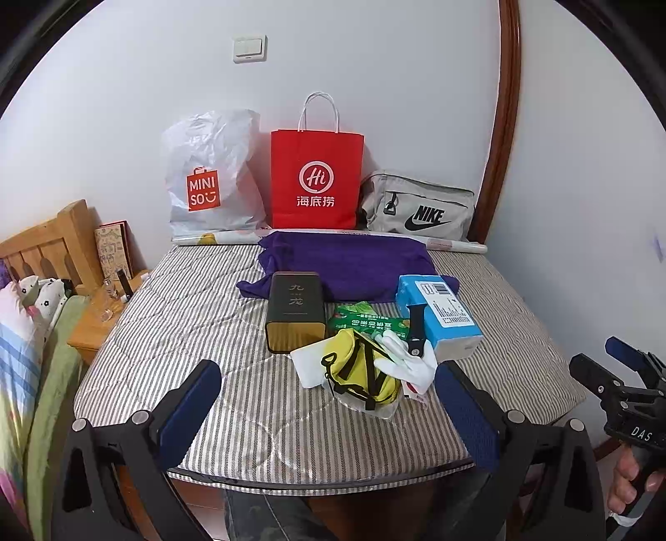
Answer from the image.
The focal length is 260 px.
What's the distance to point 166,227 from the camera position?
72.3 centimetres
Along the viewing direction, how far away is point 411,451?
24.9 centimetres
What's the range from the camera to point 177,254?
55.8 centimetres
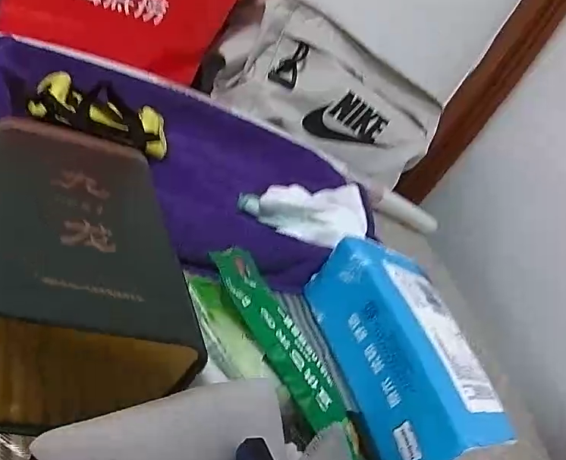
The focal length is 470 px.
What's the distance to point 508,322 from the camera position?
69.3 centimetres
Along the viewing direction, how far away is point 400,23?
68.4 centimetres
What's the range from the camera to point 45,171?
15.9 centimetres
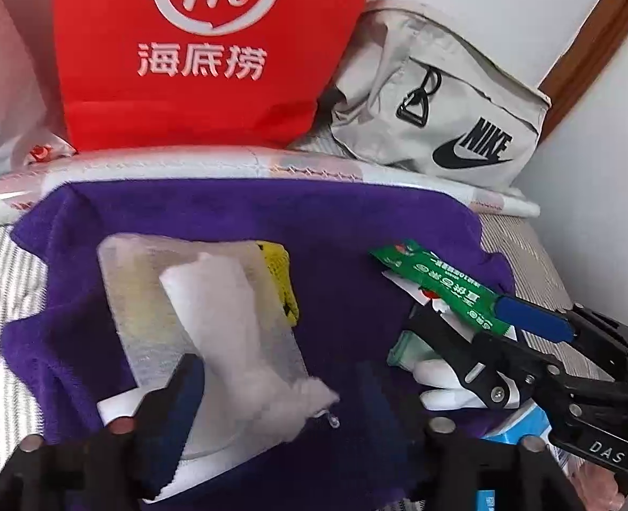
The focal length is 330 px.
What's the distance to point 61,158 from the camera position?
21.1 centimetres
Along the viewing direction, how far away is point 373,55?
27.4 centimetres
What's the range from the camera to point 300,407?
12.3 centimetres
